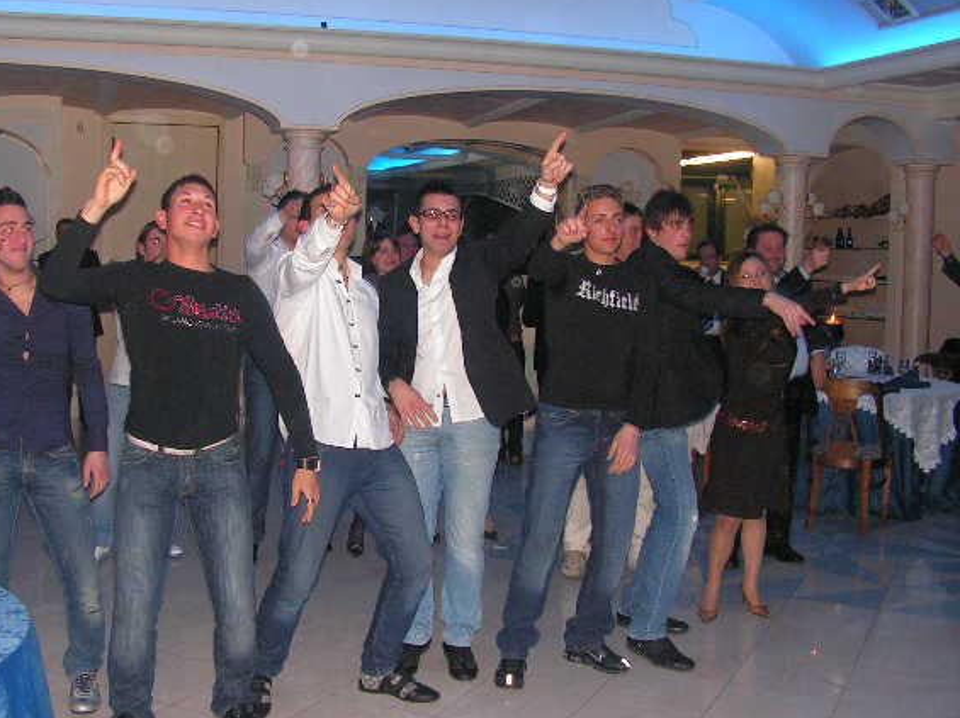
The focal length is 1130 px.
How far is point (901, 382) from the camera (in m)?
6.720
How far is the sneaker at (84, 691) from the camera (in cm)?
384.0
